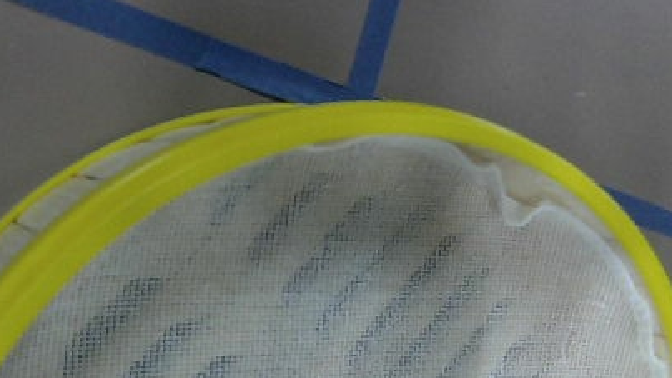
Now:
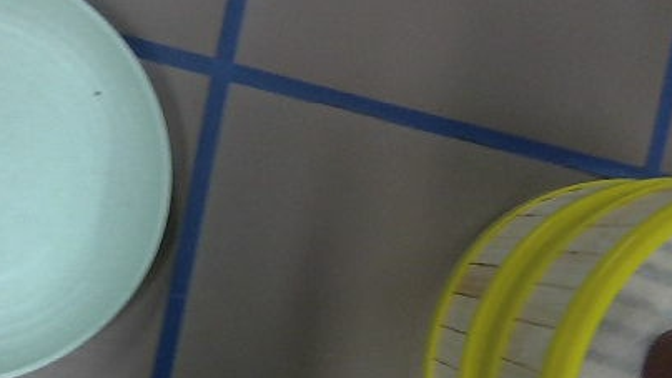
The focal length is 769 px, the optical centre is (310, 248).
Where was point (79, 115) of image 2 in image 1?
out of view
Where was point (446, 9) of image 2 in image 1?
out of view
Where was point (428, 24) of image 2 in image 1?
out of view
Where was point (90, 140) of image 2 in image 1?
out of view
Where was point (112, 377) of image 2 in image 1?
out of view
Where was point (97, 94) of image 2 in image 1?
out of view
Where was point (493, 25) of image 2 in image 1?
out of view
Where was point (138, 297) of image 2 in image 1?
out of view
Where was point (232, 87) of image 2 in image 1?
out of view
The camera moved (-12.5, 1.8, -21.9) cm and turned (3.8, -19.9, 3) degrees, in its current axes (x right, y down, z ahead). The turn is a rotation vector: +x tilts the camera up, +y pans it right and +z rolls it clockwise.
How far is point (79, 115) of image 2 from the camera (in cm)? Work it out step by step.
In image 1: out of view, so can't triangulate
Depth by eye ~ 39.4 cm
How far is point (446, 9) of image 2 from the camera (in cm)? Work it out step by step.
In image 1: out of view, so can't triangulate
Depth by eye ~ 42.1 cm
